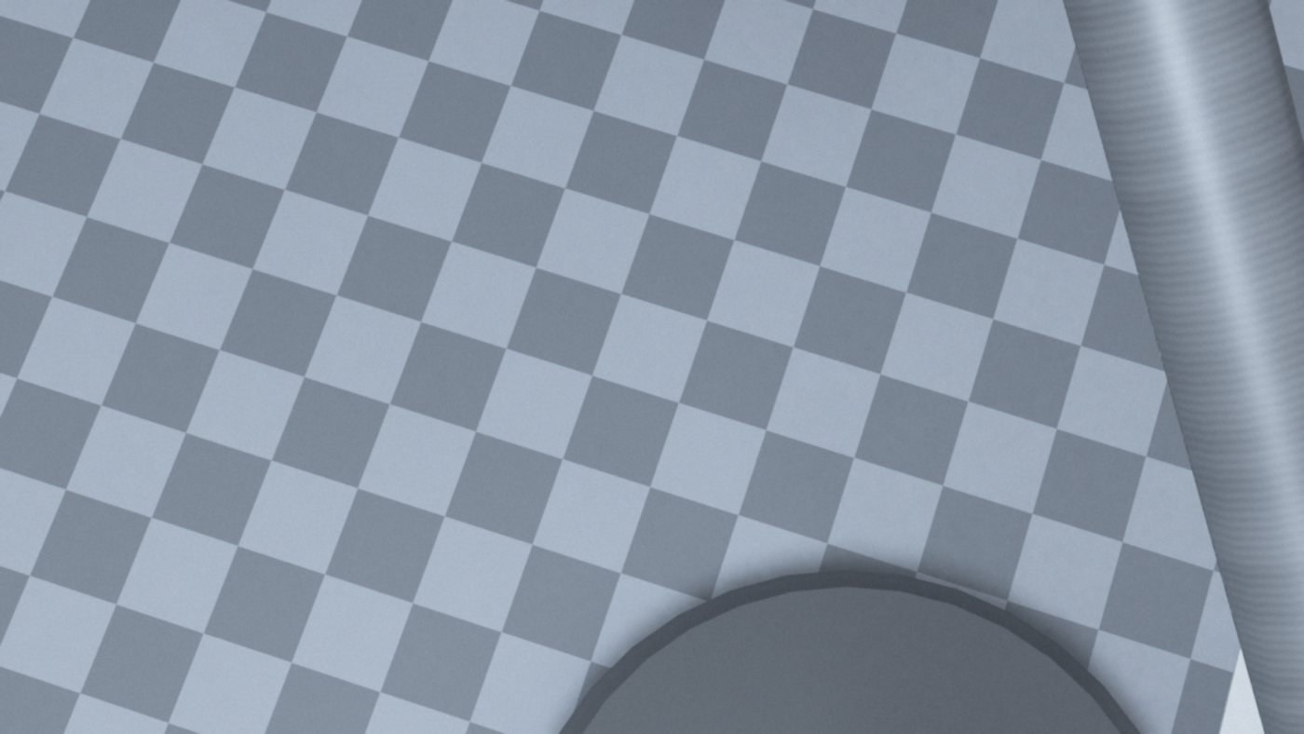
What depth does the camera see pixel column 220, row 270 at in centimeters? -> 56.1 cm
closer one? pixel column 620, row 665 / pixel column 1260, row 46 -> Pixel column 1260, row 46
Camera distance of pixel column 1224, row 61 in centimeters? -> 13.8 cm
How far off is pixel column 831, row 635 from whoever took this picture in centimeters? -> 51.2 cm
Give the depth of pixel column 393, row 96 relative to the camera. Answer in centimeters. -> 57.5 cm
Q: distance between pixel column 393, row 96 and pixel column 831, row 635 in centimeters? -> 17.7 cm
